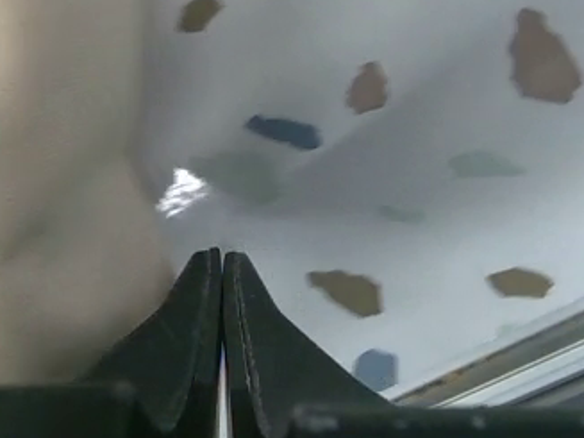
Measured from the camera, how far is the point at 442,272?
166 millimetres

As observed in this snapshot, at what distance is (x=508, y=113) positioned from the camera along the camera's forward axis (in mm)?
146

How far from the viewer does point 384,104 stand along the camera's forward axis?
148mm

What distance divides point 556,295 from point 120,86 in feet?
0.358

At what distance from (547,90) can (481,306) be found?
0.054 metres

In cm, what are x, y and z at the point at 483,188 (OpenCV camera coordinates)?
(4.1, -0.7, 15.5)

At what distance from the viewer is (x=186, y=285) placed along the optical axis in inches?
4.82

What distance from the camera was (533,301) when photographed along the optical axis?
0.168 m

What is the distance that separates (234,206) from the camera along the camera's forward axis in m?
0.162

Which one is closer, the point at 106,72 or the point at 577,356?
the point at 106,72

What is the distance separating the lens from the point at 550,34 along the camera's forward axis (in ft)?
0.452

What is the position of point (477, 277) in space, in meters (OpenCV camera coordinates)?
(0.042, 0.013, 0.166)

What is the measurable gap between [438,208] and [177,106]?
2.42 inches

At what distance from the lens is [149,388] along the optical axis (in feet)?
0.260

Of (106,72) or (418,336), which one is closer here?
(106,72)

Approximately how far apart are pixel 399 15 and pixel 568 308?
0.080 meters

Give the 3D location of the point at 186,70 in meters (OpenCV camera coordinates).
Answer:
(-0.023, -0.032, 0.147)

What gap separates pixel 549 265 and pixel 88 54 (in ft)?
0.365

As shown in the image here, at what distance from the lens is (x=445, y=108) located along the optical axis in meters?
0.147

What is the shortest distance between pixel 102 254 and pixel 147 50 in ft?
0.158

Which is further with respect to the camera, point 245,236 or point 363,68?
point 245,236
